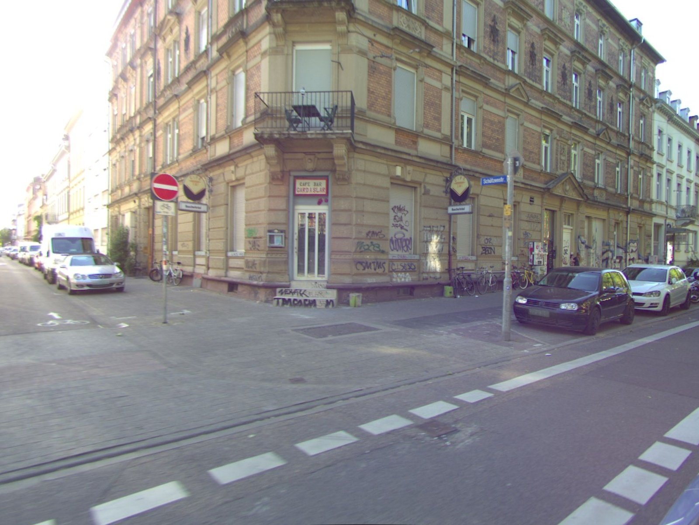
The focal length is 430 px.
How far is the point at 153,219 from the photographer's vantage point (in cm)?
2293

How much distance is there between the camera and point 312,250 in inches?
528

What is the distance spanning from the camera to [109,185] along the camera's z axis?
32.2 m

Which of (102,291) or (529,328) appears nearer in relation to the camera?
(529,328)

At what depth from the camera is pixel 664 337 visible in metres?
8.66

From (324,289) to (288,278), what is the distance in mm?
1228

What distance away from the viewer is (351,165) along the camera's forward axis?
12.8m

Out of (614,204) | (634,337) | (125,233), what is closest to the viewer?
(634,337)

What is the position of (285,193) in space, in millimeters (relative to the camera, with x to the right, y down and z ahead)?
(-1912, -1978, 13013)

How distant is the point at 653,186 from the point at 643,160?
8.63ft

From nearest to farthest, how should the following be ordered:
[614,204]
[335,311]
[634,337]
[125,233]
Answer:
[634,337]
[335,311]
[614,204]
[125,233]

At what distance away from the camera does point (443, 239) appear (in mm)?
15369

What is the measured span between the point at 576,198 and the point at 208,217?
1822 cm

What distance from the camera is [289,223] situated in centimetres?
1314

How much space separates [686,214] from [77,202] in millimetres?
54959

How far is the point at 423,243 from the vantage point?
1476 centimetres

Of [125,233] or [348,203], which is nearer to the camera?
[348,203]

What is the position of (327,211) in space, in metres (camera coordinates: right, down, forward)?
(-0.68, -1.49, 13.22)

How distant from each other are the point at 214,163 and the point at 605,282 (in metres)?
12.8

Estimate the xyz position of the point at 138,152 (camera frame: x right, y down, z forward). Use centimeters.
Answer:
(-1198, -599, 2505)

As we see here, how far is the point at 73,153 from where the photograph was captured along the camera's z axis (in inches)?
1820

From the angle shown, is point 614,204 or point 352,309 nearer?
point 352,309

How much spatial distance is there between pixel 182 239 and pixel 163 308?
8346 millimetres
